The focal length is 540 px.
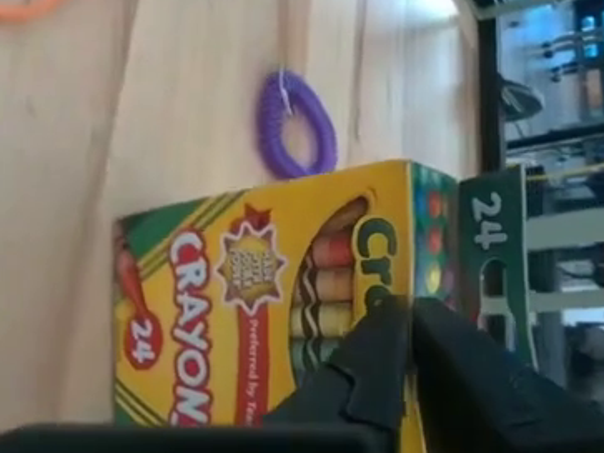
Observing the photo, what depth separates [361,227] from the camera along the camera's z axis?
112mm

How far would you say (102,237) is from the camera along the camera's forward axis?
0.159 m

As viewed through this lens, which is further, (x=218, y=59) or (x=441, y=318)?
(x=218, y=59)

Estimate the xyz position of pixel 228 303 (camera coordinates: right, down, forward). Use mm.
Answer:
(-17, 18, 132)

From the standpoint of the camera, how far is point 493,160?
50.4 cm

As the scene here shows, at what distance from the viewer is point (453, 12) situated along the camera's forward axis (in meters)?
0.473

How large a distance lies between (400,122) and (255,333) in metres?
0.250

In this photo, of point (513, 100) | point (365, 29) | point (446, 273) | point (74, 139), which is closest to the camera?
point (446, 273)

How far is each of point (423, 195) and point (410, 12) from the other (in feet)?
1.015

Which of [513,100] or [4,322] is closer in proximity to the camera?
[4,322]

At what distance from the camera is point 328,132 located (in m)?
0.260

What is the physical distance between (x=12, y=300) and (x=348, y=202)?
0.085 m

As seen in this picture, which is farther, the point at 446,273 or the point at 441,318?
the point at 446,273

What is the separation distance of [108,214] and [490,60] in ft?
1.560

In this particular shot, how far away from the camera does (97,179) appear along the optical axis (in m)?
0.159

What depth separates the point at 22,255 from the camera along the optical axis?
0.458ft

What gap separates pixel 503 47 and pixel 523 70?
0.105 ft

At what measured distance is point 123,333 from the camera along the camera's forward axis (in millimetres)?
153

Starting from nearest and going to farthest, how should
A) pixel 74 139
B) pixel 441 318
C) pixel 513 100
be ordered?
pixel 441 318 → pixel 74 139 → pixel 513 100

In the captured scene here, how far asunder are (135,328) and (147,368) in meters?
0.011

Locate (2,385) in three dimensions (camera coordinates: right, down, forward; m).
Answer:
(-0.069, 0.037, 0.133)

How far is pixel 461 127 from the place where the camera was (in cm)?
46.2

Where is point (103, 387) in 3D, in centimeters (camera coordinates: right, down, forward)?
(-5.3, 4.4, 15.4)
